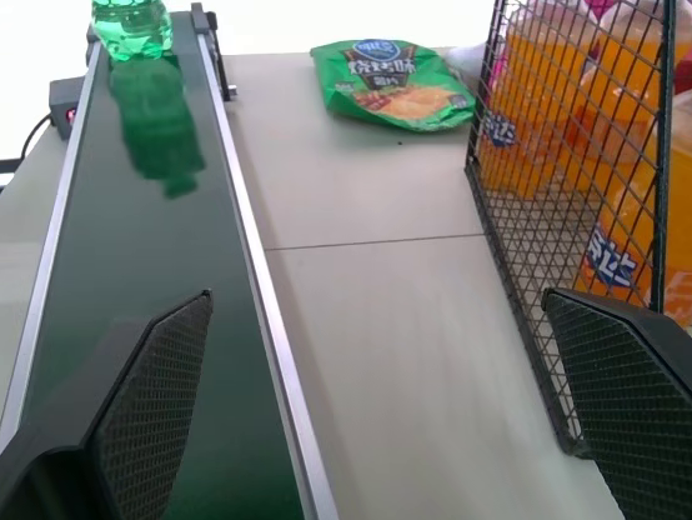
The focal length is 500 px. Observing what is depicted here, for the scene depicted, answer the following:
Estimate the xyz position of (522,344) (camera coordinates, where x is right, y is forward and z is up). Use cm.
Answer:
(9.7, 27.5, -4.7)

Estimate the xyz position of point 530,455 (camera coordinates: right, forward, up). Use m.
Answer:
(0.083, 0.225, -0.089)

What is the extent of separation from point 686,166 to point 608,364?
0.164 metres

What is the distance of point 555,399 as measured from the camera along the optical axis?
0.243m

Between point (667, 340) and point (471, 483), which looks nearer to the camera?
point (667, 340)

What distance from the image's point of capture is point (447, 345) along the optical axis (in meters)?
0.272

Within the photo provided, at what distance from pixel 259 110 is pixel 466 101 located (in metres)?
0.198

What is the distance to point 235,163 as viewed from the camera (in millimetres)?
288

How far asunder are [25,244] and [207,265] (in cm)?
19.9

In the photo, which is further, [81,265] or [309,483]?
[81,265]

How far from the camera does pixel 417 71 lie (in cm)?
51.5

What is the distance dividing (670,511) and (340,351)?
0.207m

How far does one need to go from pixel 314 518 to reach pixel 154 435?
83 millimetres

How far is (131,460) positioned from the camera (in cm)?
6.5

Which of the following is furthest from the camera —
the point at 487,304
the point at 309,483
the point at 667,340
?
the point at 487,304

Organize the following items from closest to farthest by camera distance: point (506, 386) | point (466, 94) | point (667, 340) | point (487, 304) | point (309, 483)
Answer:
point (667, 340), point (309, 483), point (506, 386), point (487, 304), point (466, 94)

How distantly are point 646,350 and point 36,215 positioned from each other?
40.2 centimetres

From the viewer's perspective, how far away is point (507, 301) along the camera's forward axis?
0.299 m

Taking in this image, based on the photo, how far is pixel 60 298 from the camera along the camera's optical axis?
0.206 m

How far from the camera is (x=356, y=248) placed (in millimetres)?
333

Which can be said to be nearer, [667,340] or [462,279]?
[667,340]

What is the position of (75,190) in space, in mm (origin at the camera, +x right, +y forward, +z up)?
(-150, 269, 39)

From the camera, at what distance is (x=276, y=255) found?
1.074ft
